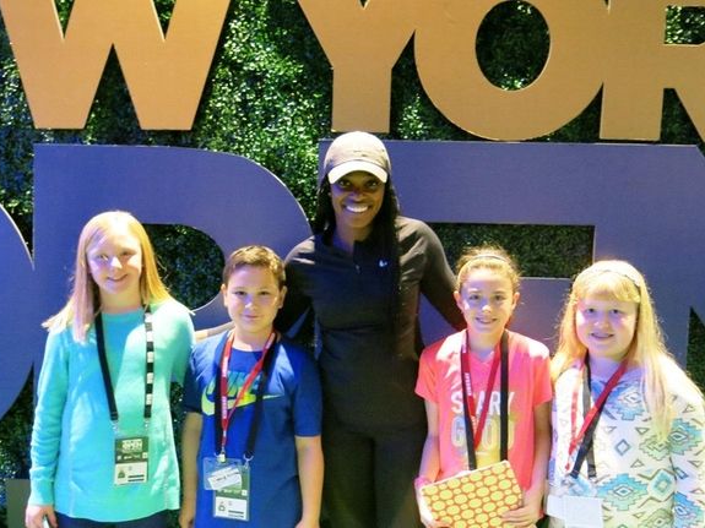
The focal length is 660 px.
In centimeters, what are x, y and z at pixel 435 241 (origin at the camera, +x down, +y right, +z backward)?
(-8, 29, -232)

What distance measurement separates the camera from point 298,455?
2.12m

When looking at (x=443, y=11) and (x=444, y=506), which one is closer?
(x=444, y=506)

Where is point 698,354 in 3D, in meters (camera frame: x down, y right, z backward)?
(0.39, 1.49, -2.89)

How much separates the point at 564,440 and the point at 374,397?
601 millimetres

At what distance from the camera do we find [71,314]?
2.18m

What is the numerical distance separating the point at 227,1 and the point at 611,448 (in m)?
2.25

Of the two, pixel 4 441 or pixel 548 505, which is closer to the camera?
pixel 548 505

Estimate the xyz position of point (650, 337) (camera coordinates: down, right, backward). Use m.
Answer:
(0.22, 0.91, -2.04)

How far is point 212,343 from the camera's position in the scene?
221 centimetres

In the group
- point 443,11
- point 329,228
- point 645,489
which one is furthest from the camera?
point 443,11

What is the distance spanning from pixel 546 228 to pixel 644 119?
58 centimetres

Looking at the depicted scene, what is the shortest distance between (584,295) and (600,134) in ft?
3.23

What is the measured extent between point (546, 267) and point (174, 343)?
1.60m

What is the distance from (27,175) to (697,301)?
9.70ft

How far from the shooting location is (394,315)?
2.18 m

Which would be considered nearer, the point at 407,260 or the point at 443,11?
the point at 407,260

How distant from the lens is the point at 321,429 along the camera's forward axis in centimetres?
222

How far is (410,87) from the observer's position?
112 inches

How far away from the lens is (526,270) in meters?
2.87

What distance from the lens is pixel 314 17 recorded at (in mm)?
2778

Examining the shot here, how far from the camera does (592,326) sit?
2.04m

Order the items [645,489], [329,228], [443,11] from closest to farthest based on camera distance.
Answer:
[645,489], [329,228], [443,11]
